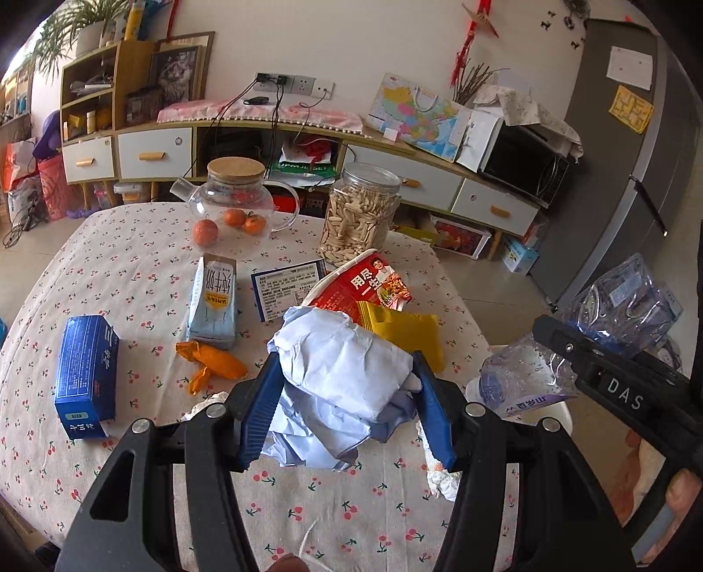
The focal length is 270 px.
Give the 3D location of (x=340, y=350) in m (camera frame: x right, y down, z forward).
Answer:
(-0.002, 0.021, 0.093)

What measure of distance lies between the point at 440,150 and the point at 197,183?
1001mm

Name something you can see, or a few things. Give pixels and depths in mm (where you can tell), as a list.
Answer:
- yellow foil packet (404,334): 276 mm
- wooden lid (236,169): 320 mm
- cherry-print cloth (131,264): 310 mm
- bottle (614,317)

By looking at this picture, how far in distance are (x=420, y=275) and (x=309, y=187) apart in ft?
1.917

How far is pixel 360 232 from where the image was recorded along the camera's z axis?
1.246 ft

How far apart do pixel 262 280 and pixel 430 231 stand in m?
0.992

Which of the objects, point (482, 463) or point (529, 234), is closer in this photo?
point (482, 463)

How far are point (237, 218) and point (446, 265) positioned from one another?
0.953 meters

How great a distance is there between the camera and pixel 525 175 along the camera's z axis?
883 mm

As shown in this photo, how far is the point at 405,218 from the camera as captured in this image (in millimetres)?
1144

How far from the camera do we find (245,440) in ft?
0.218

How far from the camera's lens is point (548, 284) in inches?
44.55

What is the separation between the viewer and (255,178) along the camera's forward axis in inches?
12.95

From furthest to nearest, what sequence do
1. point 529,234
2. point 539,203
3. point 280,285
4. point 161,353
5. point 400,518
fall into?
point 529,234
point 539,203
point 280,285
point 161,353
point 400,518

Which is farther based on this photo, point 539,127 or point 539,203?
point 539,203

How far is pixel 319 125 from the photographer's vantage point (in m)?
0.810

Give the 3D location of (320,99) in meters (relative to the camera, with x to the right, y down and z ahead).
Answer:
(-0.107, -0.812, 0.937)

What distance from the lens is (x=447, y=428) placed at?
0.222 ft
